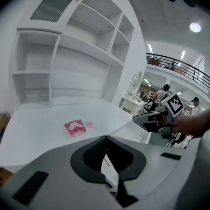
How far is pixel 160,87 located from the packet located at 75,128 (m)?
5.548 metres
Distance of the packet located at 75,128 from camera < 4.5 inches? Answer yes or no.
No
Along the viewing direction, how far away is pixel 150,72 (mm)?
3346 millimetres
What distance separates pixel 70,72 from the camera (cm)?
55.2 centimetres
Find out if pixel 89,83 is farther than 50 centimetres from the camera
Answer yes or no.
Yes
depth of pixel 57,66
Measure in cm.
44.8 centimetres
